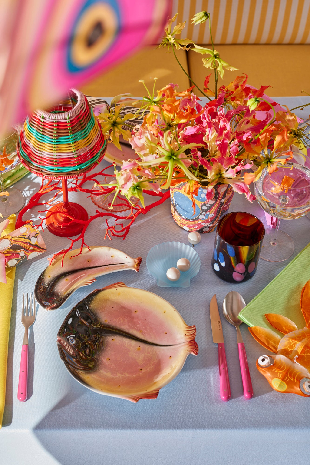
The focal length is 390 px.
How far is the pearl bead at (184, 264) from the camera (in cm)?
83.0
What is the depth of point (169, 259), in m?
0.854
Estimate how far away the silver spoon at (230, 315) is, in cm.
76.9
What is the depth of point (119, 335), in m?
0.723
